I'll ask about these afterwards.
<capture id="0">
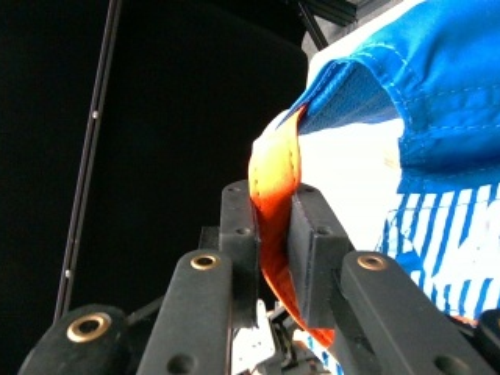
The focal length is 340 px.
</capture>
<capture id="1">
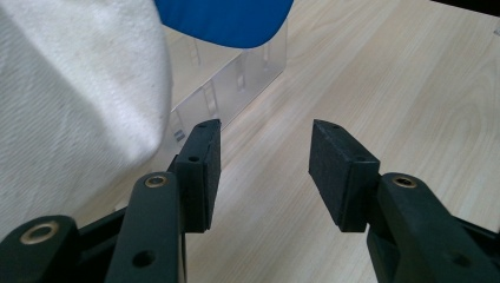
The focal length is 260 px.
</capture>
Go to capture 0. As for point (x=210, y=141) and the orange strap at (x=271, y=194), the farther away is point (x=210, y=141).
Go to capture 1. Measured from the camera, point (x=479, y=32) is 31.8 cm away.
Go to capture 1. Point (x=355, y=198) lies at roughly 8.1 cm from the camera.
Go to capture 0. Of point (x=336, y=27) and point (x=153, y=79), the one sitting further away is point (x=336, y=27).
